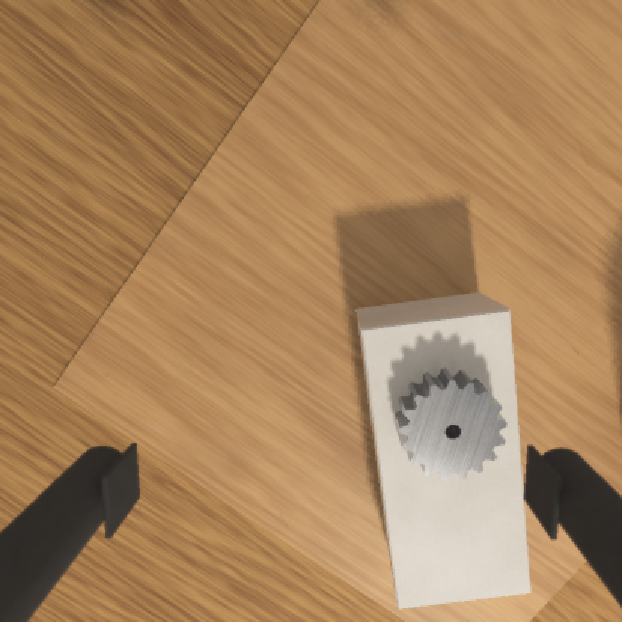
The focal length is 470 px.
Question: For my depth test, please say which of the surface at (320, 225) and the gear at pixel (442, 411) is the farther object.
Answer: the surface at (320, 225)

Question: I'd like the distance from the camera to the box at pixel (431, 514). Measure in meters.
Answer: roughly 0.203 meters

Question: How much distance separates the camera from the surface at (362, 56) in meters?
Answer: roughly 0.205 meters

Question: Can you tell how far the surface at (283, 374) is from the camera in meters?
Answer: roughly 0.237 meters

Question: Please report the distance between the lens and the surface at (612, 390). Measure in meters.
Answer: roughly 0.231 meters

